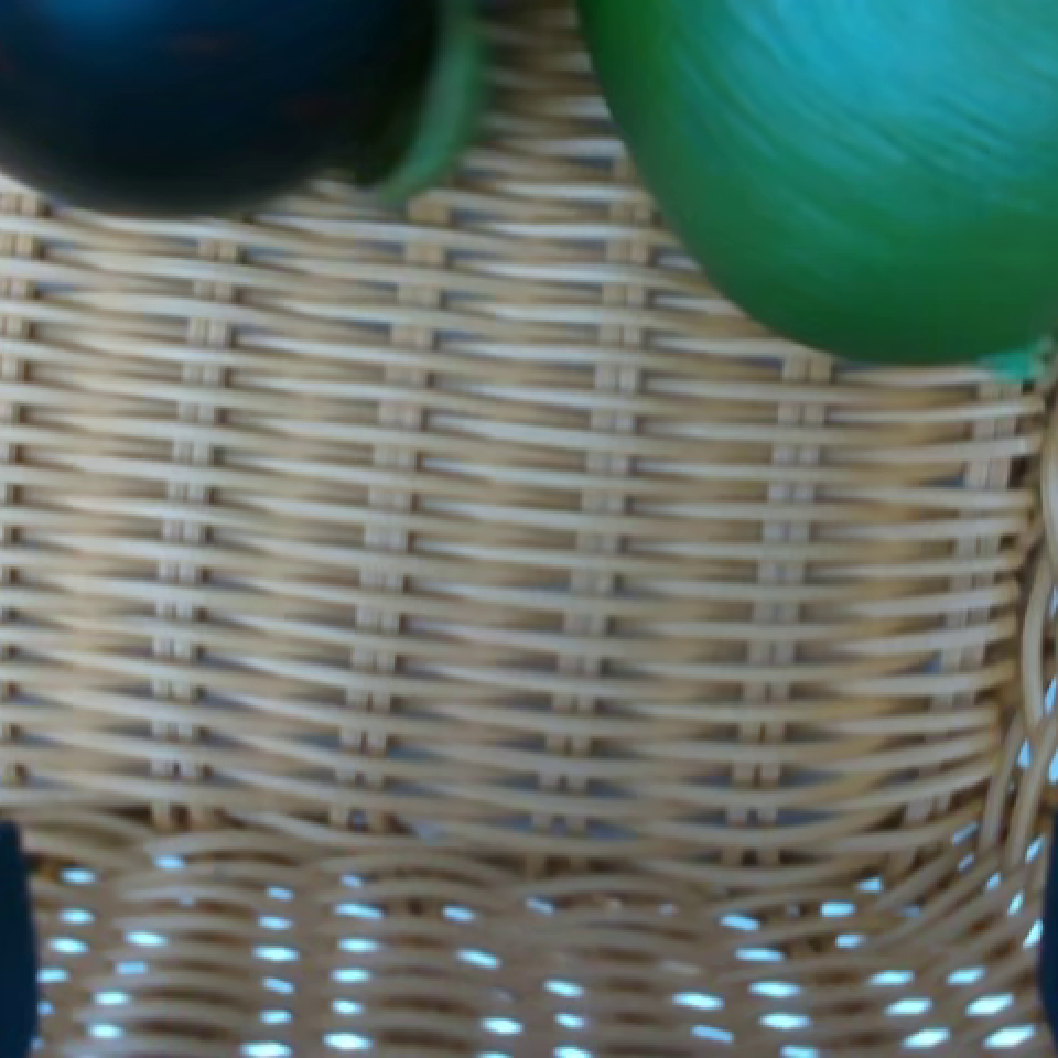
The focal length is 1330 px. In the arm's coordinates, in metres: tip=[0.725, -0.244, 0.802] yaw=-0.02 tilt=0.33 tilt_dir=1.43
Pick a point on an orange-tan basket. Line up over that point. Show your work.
Orange-tan basket: pixel (455, 640)
Where the gripper would land: (510, 726)
Offset right in the picture ≈ -0.007 m
Offset up in the picture ≈ 0.012 m
Picture right, in the arm's axes = (cos(yaw), sin(yaw)) = (cos(-0.02), sin(-0.02)) = (1.000, -0.020)
Picture up, in the arm's axes = (-sin(yaw), cos(yaw)) = (0.020, 1.000)
Move = offset right * picture right + offset up * picture up = -0.007 * (1.000, -0.020) + 0.012 * (0.020, 1.000) = (-0.007, 0.012) m
Goal = tip + move = (0.725, -0.244) + (-0.007, 0.012) = (0.718, -0.232) m
Length of the move = sqrt((-0.007)^2 + 0.012^2) = 0.014 m
Lined up before the move (within 0.02 m)? 0.014 < 0.02, so yes
